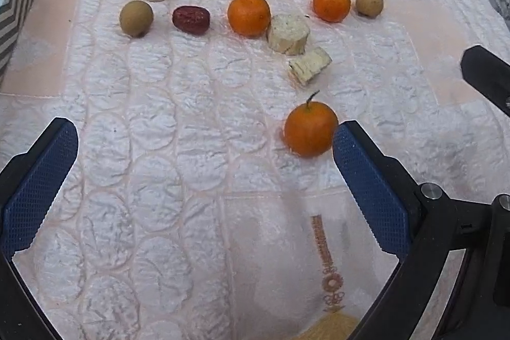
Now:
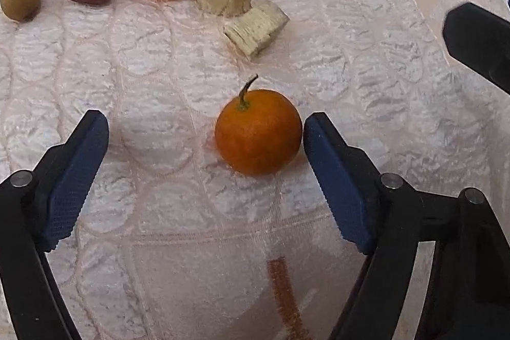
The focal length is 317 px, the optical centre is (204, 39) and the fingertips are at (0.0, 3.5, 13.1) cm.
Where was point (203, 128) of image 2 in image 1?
[272, 126]
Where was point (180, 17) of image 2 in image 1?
[256, 51]
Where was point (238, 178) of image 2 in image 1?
[295, 159]
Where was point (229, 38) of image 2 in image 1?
[292, 69]
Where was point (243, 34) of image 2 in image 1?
[303, 67]
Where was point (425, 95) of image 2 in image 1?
[417, 122]
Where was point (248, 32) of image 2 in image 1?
[307, 66]
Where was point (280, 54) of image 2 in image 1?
[322, 84]
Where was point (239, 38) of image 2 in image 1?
[300, 70]
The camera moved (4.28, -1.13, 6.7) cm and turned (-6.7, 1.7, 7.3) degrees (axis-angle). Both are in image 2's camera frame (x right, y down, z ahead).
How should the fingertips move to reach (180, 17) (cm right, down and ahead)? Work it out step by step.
In image 1: (256, 51)
Lens distortion: small
Corrected for the turn = (256, 51) rotated by (6.7, -1.7, -7.3) degrees = (245, 8)
Shift in x = 245 - 180 = 65 px
Pixels from centre = 245 - 204 = 41 px
Depth = (focal length * move right - pixels from centre * move ahead) / shift = (317 * 4.28 - 41 * 6.7) / 65 = (1356.76 - 274.7) / 65 = 1082.06 / 65 = 16.6 cm
Right of the camera = (x - centre x) * depth / focal length = (180 - 204) * 16.6 / 317 = -1.3 cm
Down from the camera = (y - centre y) * depth / focal length = (17 - 39) * 16.6 / 317 = -1.2 cm
Offset = (right, down, depth) - fingertips = (-1.3, -1.2, 16.6) - (0.0, 3.5, 13.1) = (-1.3, -4.7, 3.5) cm
Between the fingers? no
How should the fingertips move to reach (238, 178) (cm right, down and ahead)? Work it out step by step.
In image 1: (295, 159)
Lens distortion: significant, but it mostly cancels in the depth
Corrected for the turn = (295, 159) rotated by (6.7, -1.7, -7.3) degrees = (294, 106)
Shift in y = 106 - 178 = -72 px
Pixels from centre = 106 - 39 = 67 px
Depth = (focal length * move down - pixels from centre * move ahead) / shift = (317 * (-1.13) - 67 * 6.7) / (-72) = (-358.21 - 448.9) / (-72) = -807.11 / (-72) = 11.2 cm
Right of the camera ~ 1.3 cm
Down from the camera ~ 5.3 cm
Offset = (right, down, depth) - fingertips = (1.3, 5.3, 11.2) - (0.0, 3.5, 13.1) = (1.3, 1.8, -1.9) cm
Between the fingers? maybe
